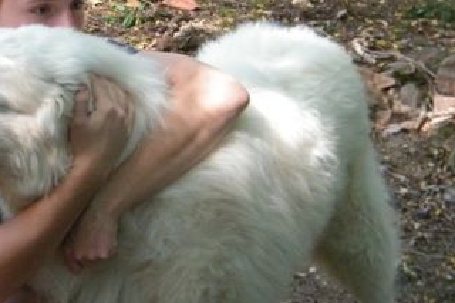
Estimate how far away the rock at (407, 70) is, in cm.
509.0
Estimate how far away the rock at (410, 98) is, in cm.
492.2
